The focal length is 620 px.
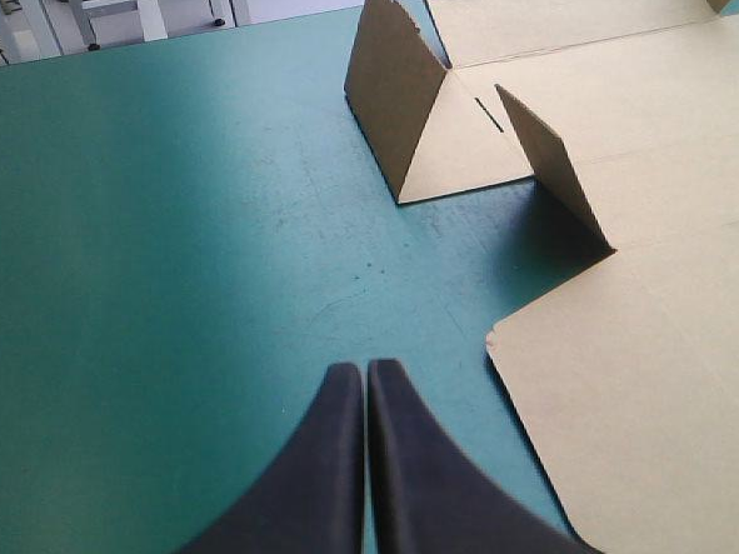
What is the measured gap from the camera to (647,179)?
447mm

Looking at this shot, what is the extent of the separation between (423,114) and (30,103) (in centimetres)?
41.1

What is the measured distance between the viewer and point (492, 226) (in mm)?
421

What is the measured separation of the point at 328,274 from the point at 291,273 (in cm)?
2.4

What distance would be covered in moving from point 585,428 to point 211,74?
49.3 centimetres

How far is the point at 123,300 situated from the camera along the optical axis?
0.39 m

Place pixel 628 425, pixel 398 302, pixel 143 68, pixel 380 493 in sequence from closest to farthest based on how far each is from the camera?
pixel 380 493
pixel 628 425
pixel 398 302
pixel 143 68

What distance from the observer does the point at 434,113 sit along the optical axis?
0.53 m

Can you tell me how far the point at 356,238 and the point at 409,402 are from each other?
32.6cm

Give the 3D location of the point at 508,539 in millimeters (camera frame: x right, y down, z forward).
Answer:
(14, 26, 64)

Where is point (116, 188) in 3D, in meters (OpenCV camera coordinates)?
(-0.199, -0.070, 0.482)

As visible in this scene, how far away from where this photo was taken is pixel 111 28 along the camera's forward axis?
2.71 meters

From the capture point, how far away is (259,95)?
579 mm

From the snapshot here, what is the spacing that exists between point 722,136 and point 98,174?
490mm

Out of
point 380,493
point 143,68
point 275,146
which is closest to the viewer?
point 380,493

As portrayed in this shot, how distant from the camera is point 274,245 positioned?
42.1 centimetres

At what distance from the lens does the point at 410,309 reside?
37.2 centimetres

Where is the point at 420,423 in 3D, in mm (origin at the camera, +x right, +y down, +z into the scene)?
(7, 21, 92)

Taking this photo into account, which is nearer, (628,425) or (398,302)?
(628,425)

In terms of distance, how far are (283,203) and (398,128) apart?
0.10 meters

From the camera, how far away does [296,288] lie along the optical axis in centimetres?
39.0

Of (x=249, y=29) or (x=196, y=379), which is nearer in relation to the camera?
(x=196, y=379)

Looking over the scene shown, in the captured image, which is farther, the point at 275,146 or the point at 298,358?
the point at 275,146
